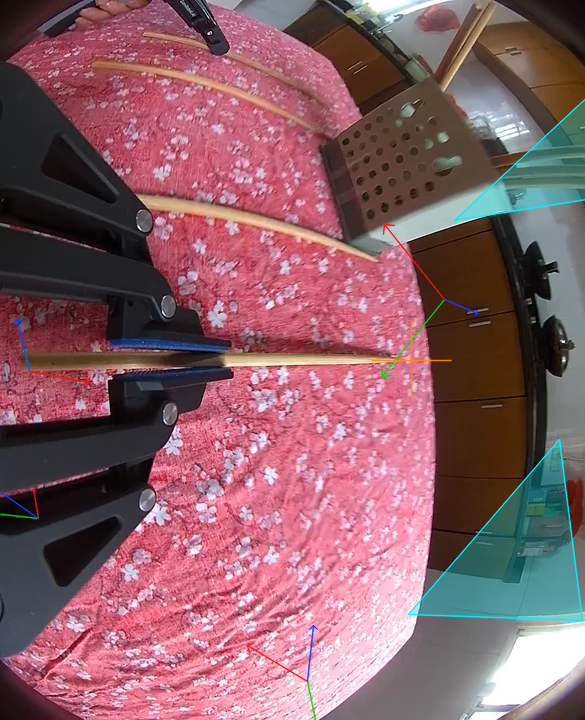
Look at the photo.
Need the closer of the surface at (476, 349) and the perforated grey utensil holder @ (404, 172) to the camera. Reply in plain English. Depth-wise, of the surface at (476, 349) and the perforated grey utensil holder @ (404, 172), the nearer is the perforated grey utensil holder @ (404, 172).
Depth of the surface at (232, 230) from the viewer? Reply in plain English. The z-distance from the camera to the surface at (232, 230) is 14.8 cm.
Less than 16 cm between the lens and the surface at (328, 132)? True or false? false
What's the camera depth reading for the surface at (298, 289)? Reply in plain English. The surface at (298, 289) sits 17.9 cm from the camera.
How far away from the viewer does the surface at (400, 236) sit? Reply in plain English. Along the camera's viewing axis, the surface at (400, 236) is 21.0 cm out.
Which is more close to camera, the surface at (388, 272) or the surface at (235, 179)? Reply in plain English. Between the surface at (388, 272) and the surface at (235, 179), the lens is nearest to the surface at (235, 179).
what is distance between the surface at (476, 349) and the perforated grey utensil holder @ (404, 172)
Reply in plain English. The straight-line distance between the surface at (476, 349) and the perforated grey utensil holder @ (404, 172) is 117.3 cm.
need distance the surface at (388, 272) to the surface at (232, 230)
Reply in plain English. The Euclidean distance from the surface at (388, 272) to the surface at (232, 230) measures 17.9 cm.
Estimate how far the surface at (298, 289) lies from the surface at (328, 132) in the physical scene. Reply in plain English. The straight-line distance between the surface at (328, 132) and the surface at (298, 289) is 22.9 cm.
